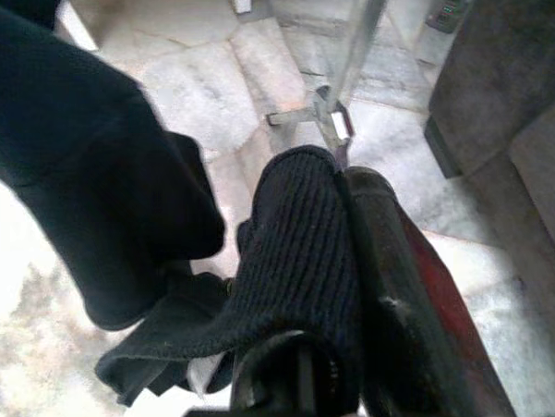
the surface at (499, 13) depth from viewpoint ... 504 millimeters
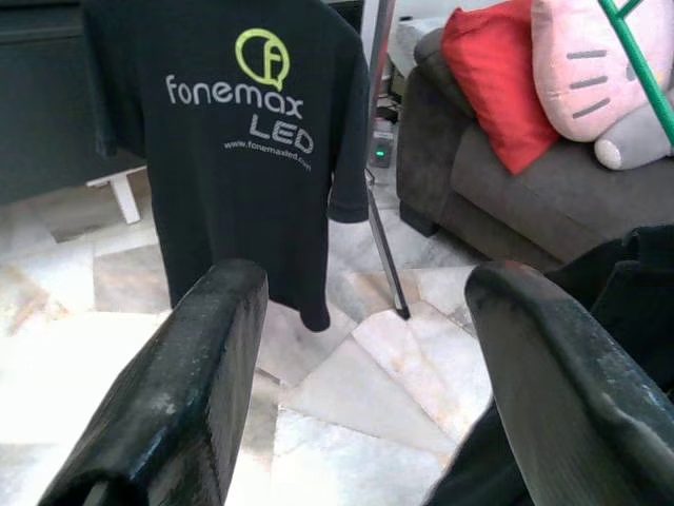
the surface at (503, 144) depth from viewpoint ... 902 millimeters
